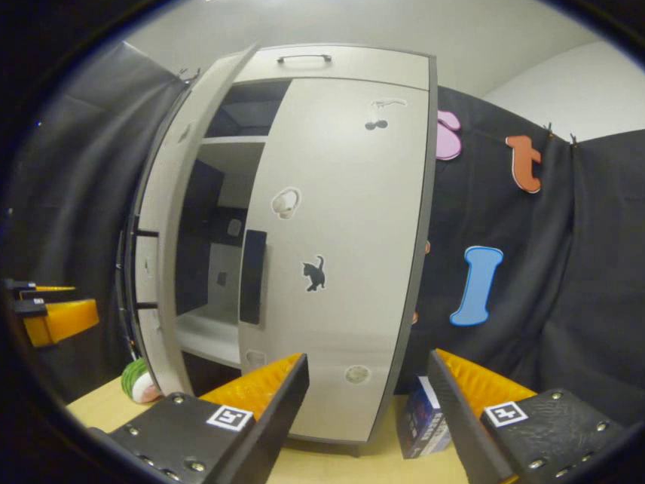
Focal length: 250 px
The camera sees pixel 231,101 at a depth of 46.5 cm.
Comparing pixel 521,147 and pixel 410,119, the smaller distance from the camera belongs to pixel 410,119.
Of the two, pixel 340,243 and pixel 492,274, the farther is pixel 492,274.
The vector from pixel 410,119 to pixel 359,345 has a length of 41.2 cm.
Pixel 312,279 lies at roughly 33.5 cm from the camera.
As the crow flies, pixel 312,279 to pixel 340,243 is 6.9 cm.
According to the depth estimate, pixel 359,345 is 32.6 cm from the camera.
